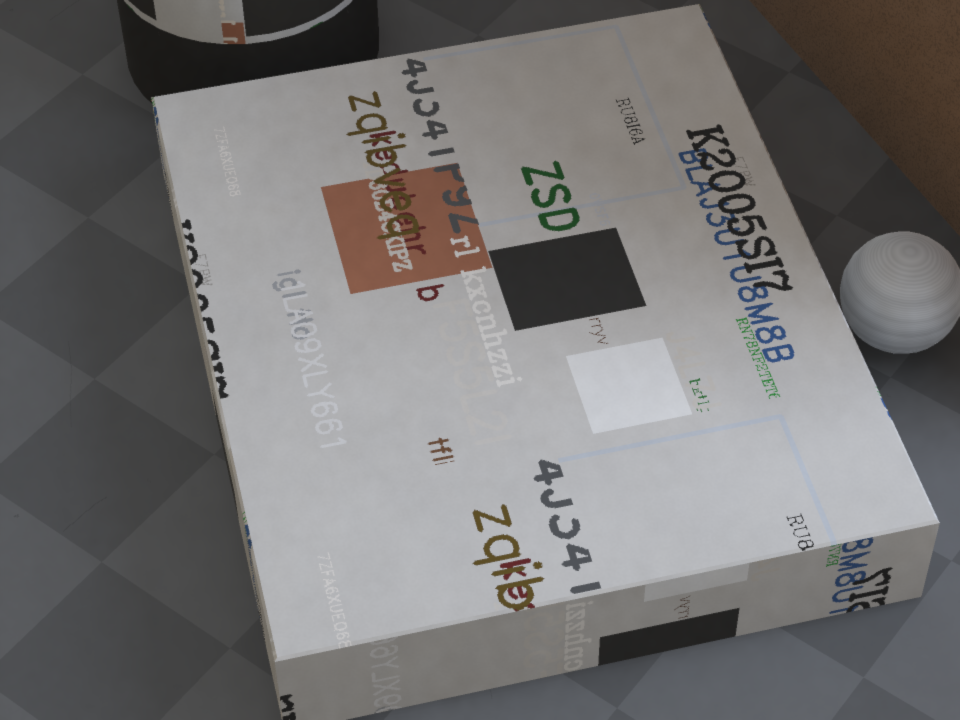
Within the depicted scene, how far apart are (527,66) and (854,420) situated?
0.17 metres

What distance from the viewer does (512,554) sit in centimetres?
60.8

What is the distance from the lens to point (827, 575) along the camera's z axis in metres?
0.62

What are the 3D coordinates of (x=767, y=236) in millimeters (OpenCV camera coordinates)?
(86, -37, 682)

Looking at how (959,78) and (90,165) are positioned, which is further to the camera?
(90,165)

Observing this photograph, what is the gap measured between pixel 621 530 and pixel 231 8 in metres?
0.23

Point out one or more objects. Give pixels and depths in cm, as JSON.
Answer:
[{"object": "ball", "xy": [901, 292], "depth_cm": 67.3}]

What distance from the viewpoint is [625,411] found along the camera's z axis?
0.64m

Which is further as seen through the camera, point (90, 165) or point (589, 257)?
point (90, 165)

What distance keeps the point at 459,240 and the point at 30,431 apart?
0.462 feet

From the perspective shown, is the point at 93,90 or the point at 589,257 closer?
the point at 589,257

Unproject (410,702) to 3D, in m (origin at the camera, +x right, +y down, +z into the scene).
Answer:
(-0.019, 0.093, 0.618)

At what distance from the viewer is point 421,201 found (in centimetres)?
69.2

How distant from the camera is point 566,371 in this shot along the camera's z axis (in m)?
0.65

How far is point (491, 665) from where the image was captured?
614mm

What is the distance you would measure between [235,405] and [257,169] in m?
0.09

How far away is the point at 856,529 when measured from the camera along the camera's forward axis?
61.2 centimetres

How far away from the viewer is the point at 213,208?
27.21 inches
